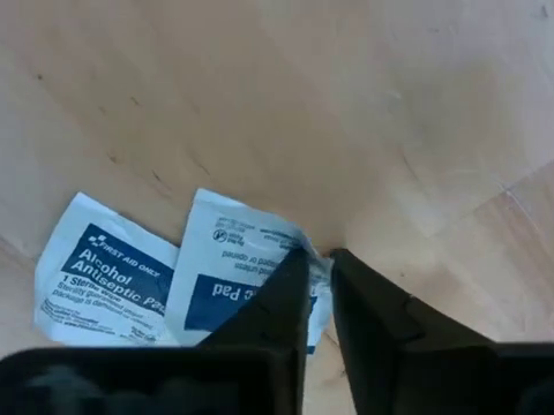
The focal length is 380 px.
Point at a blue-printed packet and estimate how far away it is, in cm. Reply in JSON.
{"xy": [106, 263], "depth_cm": 9.9}
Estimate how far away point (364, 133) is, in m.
0.087
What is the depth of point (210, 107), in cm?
8.1
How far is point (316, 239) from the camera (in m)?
0.101
